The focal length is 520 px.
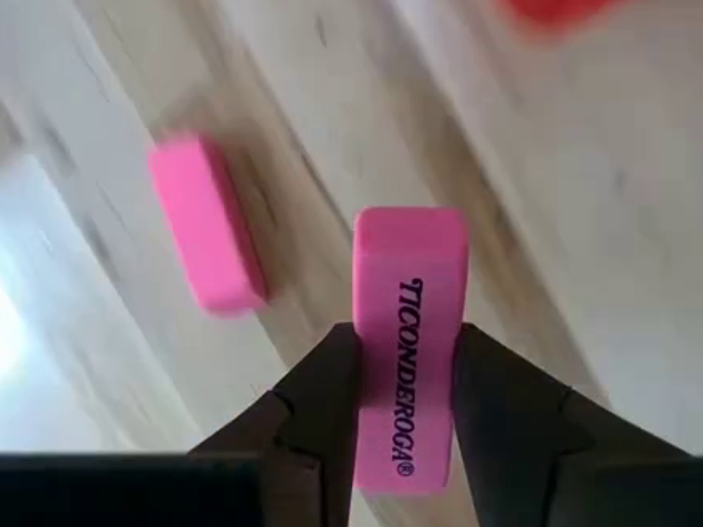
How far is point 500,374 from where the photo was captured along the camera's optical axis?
8.0 centimetres

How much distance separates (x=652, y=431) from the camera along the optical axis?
6.06 inches

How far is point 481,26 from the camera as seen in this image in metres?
0.143

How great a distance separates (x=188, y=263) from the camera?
0.165m

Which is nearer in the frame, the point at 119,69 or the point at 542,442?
the point at 542,442

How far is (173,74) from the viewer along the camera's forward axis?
0.166 meters

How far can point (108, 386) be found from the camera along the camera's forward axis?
0.646 ft

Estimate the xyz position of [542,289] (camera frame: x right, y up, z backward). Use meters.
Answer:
(0.057, -0.008, -0.153)

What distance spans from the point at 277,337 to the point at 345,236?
43 millimetres

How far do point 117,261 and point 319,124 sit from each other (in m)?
0.088

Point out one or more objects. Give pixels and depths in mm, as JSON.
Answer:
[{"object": "pink eraser", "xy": [404, 317], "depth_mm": 93}]

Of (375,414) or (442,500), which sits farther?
(442,500)

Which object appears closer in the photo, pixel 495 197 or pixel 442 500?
pixel 495 197

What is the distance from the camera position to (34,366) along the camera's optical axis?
203mm

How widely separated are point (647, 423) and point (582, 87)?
101 millimetres

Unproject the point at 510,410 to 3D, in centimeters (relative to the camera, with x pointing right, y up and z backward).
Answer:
(2.2, -2.0, -7.1)

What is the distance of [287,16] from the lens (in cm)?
15.4

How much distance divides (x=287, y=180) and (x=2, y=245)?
117 mm
